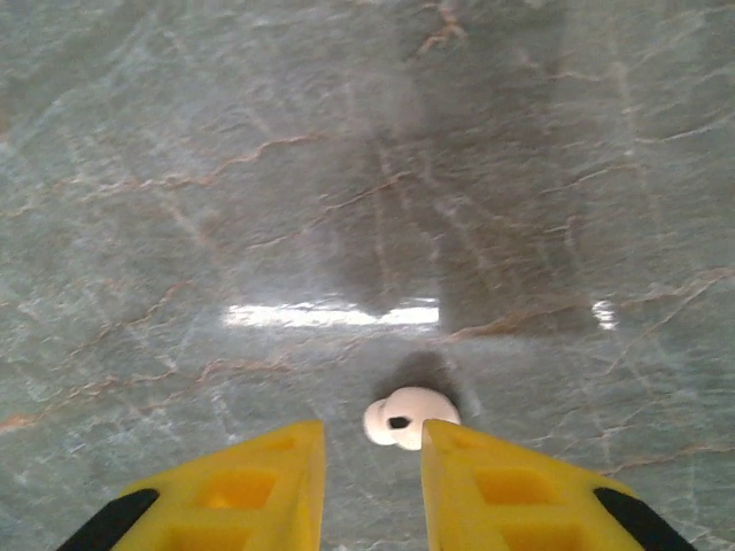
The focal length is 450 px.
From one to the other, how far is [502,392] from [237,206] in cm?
8.0

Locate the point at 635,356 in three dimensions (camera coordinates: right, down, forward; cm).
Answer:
(6.0, 1.9, 10.2)

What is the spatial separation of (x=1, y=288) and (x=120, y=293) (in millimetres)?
42

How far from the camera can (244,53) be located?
8.9 centimetres

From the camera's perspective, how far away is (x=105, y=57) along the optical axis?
9.6cm

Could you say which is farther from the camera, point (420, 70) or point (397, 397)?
point (397, 397)

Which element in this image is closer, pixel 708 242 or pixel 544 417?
pixel 708 242

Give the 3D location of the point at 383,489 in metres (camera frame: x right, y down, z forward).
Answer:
(0.003, 0.068, 0.140)

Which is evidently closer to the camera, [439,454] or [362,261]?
[439,454]

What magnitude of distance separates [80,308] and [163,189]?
0.05m

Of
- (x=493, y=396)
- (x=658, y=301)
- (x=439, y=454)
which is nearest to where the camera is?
(x=439, y=454)

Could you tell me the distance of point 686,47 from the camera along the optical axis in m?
0.07

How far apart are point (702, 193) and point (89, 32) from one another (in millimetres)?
128

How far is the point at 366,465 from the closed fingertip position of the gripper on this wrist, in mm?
50

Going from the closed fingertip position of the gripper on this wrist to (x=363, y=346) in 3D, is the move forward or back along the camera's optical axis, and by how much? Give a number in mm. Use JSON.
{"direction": "forward", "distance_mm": 23}

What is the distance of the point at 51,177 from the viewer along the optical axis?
0.11 metres

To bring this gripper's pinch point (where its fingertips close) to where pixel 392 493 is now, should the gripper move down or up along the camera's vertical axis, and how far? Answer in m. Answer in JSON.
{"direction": "down", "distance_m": 0.034}

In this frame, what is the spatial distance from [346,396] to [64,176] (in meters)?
0.09

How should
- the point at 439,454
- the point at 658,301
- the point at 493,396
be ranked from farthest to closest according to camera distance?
the point at 493,396, the point at 658,301, the point at 439,454

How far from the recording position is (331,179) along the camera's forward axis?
0.10 meters

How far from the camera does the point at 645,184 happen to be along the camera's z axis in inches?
3.36

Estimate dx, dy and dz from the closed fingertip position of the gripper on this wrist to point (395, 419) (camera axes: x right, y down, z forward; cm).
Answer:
(0.6, 0.2, 2.0)

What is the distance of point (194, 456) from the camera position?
0.15 m

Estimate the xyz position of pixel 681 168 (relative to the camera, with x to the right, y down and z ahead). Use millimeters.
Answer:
(58, -19, 83)

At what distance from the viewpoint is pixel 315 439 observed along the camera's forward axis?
0.264ft

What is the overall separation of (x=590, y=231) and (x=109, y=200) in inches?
4.45

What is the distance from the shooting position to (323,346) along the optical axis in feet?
0.39
